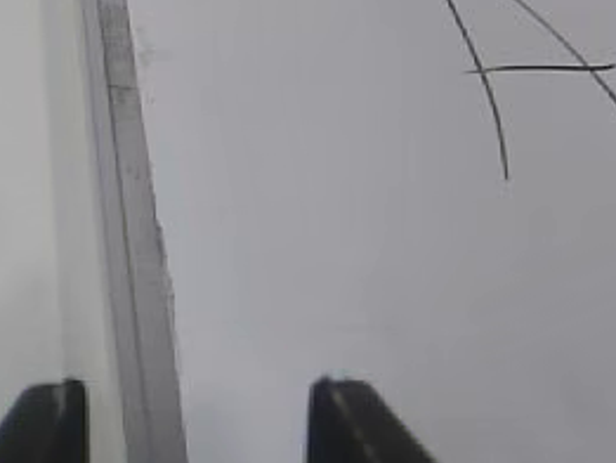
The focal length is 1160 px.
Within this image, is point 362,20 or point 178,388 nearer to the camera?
point 178,388

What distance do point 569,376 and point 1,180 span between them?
0.636 feet

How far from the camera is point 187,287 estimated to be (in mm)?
370

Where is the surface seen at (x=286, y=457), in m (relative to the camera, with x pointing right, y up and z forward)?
(-0.007, -0.065, 0.341)

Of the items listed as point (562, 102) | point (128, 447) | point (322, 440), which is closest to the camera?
point (322, 440)

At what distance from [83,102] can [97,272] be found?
73 millimetres

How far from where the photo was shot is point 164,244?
1.243 feet

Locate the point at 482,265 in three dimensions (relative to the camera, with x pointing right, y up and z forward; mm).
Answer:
(56, -11, 386)

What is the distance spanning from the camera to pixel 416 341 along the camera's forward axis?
0.367m

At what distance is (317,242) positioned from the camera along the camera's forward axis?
0.385 meters

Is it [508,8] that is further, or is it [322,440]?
[508,8]

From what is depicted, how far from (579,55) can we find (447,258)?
109 millimetres

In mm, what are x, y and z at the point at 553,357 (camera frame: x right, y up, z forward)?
(74, -38, 369)

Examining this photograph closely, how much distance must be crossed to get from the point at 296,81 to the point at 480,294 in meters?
0.105

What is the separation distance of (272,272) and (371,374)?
46 mm

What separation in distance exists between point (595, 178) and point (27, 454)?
13.31 inches

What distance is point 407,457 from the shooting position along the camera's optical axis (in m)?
0.102

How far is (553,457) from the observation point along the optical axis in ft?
1.148

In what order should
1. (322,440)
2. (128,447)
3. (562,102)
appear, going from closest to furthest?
(322,440), (128,447), (562,102)

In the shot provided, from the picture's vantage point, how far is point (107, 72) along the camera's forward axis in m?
0.420

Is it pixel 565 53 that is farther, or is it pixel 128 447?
pixel 565 53

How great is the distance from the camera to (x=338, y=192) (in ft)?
1.303

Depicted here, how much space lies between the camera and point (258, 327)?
365 mm
